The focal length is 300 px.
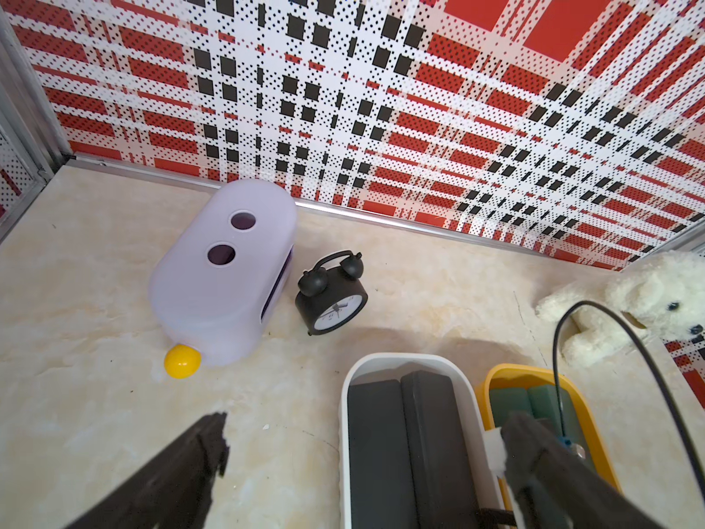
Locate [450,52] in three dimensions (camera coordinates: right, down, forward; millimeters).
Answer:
(127, -257, 378)

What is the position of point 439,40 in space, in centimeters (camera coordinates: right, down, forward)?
(11.0, -26.4, 36.7)

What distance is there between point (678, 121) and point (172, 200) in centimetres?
79.5

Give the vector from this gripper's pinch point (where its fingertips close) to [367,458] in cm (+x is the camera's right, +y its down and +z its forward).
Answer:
(1.3, 14.0, 21.6)

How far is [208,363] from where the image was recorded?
32.7cm

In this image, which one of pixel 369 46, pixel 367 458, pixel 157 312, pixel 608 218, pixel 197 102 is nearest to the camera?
pixel 157 312

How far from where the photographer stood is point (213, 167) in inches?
20.26

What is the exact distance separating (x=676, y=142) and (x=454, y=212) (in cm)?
37.0

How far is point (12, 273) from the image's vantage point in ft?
1.132

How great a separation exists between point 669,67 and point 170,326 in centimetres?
67.6

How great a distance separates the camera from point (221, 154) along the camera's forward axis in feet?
1.630

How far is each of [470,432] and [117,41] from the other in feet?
1.999

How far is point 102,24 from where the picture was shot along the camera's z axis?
353 mm

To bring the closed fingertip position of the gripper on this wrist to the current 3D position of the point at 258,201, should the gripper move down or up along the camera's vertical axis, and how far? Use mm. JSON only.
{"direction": "up", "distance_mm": 119}

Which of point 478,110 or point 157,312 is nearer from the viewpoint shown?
point 157,312

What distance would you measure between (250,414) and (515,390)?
330mm

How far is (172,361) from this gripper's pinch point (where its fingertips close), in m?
0.255

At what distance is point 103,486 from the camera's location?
27.5 cm

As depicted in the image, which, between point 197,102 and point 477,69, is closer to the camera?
point 477,69

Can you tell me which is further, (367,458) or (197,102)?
(197,102)

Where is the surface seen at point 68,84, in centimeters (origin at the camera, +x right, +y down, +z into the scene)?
(-37.7, -22.4, 40.7)

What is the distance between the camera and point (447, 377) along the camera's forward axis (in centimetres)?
36.6

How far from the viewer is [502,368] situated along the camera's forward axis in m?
0.383

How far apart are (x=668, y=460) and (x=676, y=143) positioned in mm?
485

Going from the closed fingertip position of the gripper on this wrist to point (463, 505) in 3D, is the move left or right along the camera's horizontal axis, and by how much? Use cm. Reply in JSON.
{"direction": "right", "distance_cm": 10.9}

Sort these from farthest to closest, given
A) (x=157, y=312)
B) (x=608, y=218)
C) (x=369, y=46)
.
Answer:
1. (x=608, y=218)
2. (x=369, y=46)
3. (x=157, y=312)

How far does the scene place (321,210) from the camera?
547 mm
